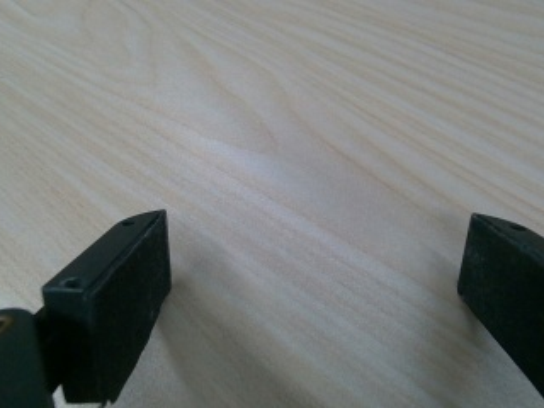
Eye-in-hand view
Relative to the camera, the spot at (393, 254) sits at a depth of 11.2 cm.
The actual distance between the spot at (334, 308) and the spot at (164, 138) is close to 8.2 cm.
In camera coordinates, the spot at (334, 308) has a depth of 10.5 cm.
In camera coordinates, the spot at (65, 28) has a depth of 16.2 cm.
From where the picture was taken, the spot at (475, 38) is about 15.7 cm away.
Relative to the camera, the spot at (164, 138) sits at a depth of 13.3 cm.
